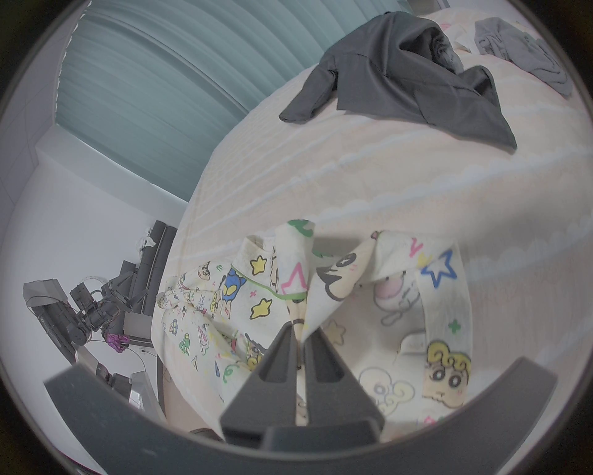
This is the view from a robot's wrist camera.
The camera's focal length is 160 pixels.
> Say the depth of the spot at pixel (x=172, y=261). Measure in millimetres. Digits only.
593
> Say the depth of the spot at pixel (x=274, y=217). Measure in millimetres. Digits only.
230
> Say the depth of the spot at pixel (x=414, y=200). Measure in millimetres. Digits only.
116
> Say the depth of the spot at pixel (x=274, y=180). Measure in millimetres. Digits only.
277
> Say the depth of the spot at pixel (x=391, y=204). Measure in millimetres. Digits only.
129
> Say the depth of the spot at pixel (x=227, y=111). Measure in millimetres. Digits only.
1093
